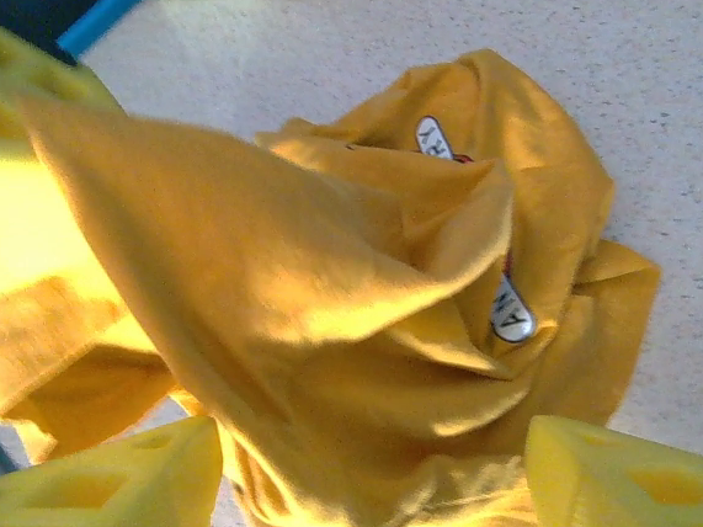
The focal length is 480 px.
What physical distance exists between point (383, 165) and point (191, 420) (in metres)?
0.20

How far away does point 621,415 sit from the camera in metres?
0.25

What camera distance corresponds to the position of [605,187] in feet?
0.83

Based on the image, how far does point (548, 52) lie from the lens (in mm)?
379

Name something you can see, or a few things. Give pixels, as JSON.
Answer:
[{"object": "bunched t-shirt", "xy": [374, 331]}]

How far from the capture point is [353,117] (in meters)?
0.34

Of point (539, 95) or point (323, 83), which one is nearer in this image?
point (539, 95)

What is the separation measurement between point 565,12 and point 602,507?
0.43 m

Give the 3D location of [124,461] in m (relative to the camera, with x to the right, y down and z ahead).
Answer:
(-0.035, 0.030, 0.074)

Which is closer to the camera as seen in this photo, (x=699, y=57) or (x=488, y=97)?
(x=488, y=97)

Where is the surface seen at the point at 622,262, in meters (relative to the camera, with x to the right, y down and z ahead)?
(0.150, 0.000, 0.262)

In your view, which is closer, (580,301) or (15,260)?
(15,260)

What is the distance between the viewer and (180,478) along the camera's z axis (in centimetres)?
7.8

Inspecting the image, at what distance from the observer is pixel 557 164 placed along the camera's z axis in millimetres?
264

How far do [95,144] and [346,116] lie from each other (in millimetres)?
261

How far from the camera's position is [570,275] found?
0.784 feet

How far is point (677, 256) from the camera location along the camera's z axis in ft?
0.91

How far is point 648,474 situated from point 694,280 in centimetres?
25.2
